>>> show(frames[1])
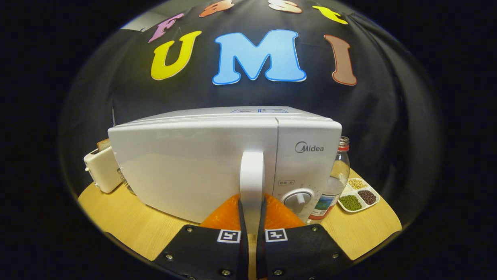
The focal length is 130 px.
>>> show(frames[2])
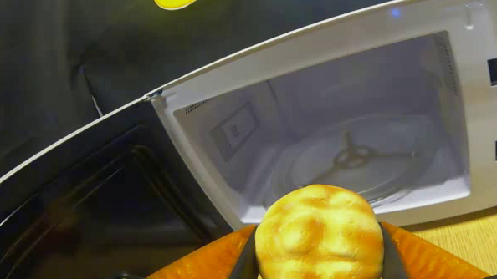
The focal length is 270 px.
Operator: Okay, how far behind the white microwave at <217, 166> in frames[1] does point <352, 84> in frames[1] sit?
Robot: approximately 23.7 cm
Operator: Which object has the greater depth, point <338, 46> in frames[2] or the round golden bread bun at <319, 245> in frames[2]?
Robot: point <338, 46> in frames[2]
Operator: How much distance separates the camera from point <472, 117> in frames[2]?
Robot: approximately 14.5 cm
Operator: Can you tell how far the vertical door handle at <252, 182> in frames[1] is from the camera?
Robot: approximately 10.6 cm
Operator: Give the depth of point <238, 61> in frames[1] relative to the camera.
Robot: approximately 41.4 cm
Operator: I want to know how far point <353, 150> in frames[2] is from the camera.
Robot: approximately 33.3 cm
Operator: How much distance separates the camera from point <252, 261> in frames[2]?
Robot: approximately 11.8 cm
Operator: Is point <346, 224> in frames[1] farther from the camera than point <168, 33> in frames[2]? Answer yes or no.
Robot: no
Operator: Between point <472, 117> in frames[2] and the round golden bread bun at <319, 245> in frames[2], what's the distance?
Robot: approximately 15.0 cm
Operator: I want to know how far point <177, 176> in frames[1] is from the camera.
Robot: approximately 14.1 cm
